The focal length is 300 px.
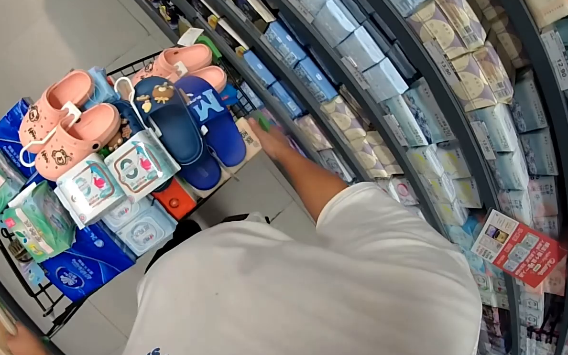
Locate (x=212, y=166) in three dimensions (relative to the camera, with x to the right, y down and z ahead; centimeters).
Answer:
(-16.2, -2.4, 65.6)

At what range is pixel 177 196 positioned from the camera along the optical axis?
2.138 feet

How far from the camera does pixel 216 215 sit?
5.912 feet

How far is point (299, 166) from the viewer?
550 millimetres

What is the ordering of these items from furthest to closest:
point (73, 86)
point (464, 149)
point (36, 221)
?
point (464, 149) → point (73, 86) → point (36, 221)

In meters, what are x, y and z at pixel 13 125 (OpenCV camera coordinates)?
(-0.560, -0.103, 0.416)

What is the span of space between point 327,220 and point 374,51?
0.445m

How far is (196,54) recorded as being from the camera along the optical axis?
674 mm

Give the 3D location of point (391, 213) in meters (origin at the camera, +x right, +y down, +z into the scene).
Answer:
(0.134, 0.045, 0.343)

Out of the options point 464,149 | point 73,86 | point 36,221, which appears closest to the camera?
point 36,221

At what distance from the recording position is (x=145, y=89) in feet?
1.760

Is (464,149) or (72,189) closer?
(72,189)

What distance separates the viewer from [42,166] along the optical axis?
1.383ft

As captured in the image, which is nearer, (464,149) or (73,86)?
(73,86)

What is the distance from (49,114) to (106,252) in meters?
0.317

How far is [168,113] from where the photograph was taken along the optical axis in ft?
1.838

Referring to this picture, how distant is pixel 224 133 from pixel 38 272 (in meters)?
0.529

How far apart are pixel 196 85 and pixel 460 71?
58.1cm

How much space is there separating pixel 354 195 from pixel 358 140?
58.1 cm

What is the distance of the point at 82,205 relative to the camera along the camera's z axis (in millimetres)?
431

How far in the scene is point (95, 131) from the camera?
0.475 metres

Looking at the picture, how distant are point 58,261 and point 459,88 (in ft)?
3.055
